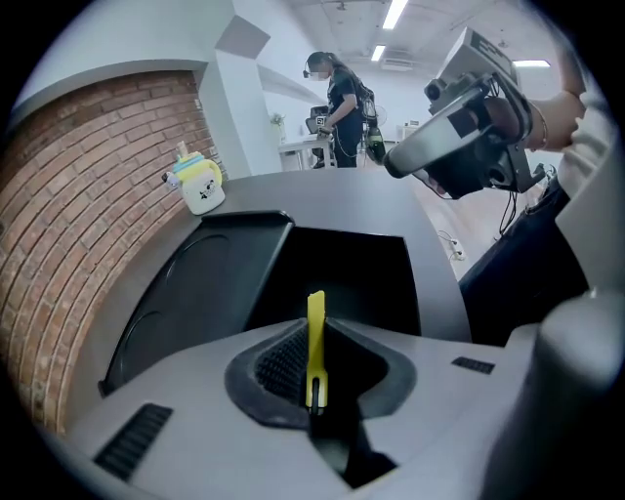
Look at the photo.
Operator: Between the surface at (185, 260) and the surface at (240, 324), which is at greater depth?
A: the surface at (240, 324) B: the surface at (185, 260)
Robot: B
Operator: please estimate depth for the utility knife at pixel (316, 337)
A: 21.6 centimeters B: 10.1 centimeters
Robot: B
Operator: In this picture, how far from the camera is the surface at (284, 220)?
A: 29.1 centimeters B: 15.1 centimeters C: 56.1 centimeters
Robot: B
